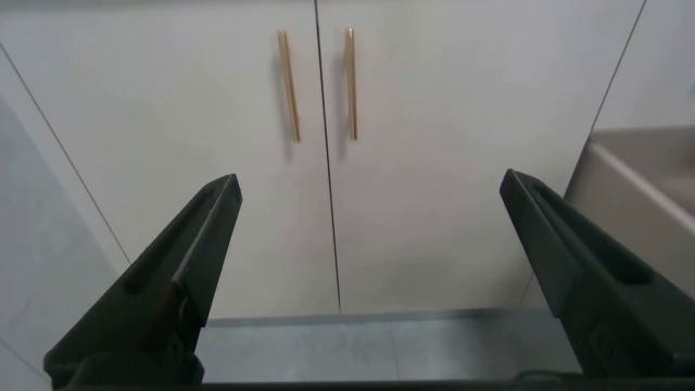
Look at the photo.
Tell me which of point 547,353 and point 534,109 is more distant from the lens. Point 547,353 is deeper.
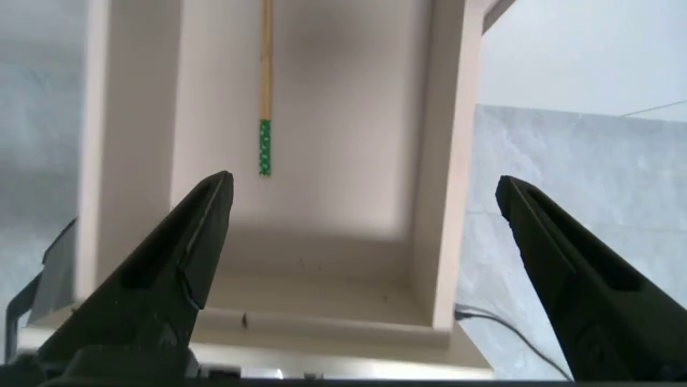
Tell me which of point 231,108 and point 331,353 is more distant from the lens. Point 231,108 is deeper.
